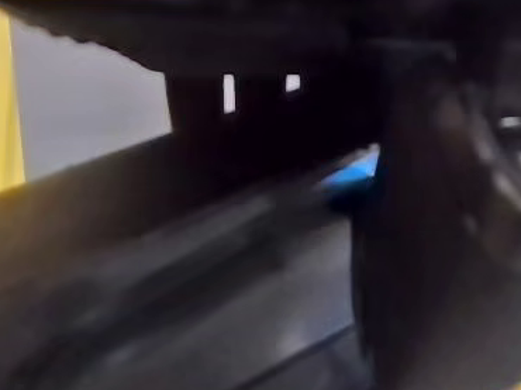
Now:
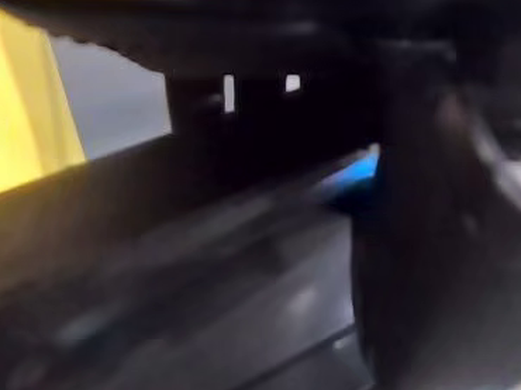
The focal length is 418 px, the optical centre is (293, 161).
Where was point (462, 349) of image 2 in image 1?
on the gripper
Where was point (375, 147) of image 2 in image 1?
on the gripper
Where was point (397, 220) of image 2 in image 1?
on the gripper
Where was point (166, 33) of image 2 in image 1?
on the gripper
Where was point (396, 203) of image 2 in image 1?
on the gripper
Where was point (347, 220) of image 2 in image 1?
on the gripper
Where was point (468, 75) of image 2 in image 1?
on the gripper
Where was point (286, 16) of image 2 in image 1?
on the gripper
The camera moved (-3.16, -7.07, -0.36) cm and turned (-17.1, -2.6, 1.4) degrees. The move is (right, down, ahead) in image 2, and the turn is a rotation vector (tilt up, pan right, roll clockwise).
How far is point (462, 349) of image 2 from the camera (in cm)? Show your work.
In image 1: it moves with the camera, so can't triangulate
Depth by eye: about 6.2 cm
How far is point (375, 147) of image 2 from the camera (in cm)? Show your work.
In image 1: it moves with the camera, so can't triangulate
Depth by eye: about 7.2 cm
